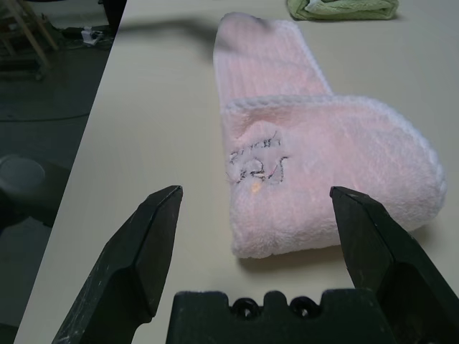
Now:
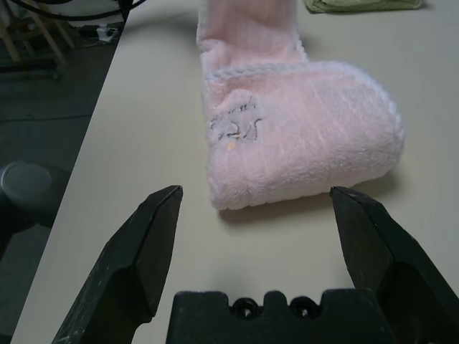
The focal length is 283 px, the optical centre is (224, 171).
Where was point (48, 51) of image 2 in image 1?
[30, 51]
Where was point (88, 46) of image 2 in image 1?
[72, 48]
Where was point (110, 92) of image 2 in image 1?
[117, 111]
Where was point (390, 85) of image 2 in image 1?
hidden
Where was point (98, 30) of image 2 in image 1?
[83, 32]
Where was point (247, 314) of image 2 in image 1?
on the gripper
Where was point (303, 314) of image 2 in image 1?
on the gripper
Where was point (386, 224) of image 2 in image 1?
on the gripper
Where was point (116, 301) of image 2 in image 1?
on the gripper
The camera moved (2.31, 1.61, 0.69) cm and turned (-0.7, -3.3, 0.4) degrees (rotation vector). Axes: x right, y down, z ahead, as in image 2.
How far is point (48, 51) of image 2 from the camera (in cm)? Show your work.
Same point in image 1: (30, 51)
Lens distortion: small
Corrected for the turn = (30, 51) rotated by (0.7, 3.3, -0.4) degrees = (51, 53)
Shift in x = 51 - 48 = 3 px, too small to triangulate
Depth ~ 208.1 cm
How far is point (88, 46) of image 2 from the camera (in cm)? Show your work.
Same point in image 1: (72, 48)
Lens distortion: small
Corrected for the turn = (72, 48) rotated by (0.7, 3.3, -0.4) degrees = (91, 48)
Shift in x = 91 - 88 = 3 px, too small to triangulate
Depth ~ 226.7 cm
